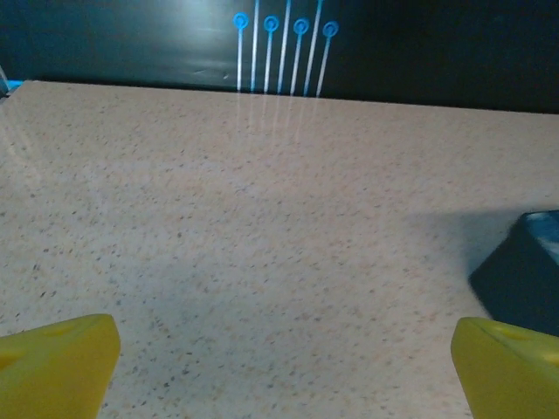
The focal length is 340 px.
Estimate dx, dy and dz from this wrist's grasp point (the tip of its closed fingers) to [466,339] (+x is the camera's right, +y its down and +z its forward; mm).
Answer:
(47, -1, -6)

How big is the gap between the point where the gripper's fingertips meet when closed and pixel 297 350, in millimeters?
146

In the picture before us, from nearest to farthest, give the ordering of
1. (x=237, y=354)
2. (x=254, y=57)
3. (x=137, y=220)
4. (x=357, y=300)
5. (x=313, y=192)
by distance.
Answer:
(x=237, y=354), (x=357, y=300), (x=137, y=220), (x=313, y=192), (x=254, y=57)

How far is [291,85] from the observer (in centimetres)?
46.5

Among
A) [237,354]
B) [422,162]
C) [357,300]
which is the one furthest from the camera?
[422,162]

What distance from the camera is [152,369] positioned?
0.208m

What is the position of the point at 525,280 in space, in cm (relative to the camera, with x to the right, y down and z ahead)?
(16.4, 4.8, 22.5)

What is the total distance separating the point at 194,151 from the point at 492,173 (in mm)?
337

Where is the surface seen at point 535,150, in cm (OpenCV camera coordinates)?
(33.1, -7.6, 43.4)

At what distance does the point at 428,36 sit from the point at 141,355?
471mm

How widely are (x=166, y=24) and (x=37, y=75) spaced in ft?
0.621

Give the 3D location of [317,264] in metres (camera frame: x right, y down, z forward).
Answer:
(0.031, 0.045, 0.275)

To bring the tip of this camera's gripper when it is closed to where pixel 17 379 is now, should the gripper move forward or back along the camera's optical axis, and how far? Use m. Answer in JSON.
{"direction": "back", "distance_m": 0.031}

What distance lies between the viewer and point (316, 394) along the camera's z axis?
208 millimetres

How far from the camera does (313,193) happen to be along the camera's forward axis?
33.4 centimetres

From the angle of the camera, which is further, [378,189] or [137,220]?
[378,189]

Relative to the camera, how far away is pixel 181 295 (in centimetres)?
24.5

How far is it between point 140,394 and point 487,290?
253 millimetres

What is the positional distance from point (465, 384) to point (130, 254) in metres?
0.241

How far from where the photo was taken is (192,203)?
30.8 cm

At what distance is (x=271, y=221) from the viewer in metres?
0.302

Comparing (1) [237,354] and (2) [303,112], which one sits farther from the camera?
(2) [303,112]

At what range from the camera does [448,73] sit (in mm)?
466

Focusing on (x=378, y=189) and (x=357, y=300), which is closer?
(x=357, y=300)

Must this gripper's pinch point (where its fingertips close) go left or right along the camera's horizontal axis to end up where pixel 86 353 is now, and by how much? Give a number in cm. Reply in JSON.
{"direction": "left", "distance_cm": 4.8}

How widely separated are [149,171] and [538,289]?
32.7 centimetres

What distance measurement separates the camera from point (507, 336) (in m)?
0.077
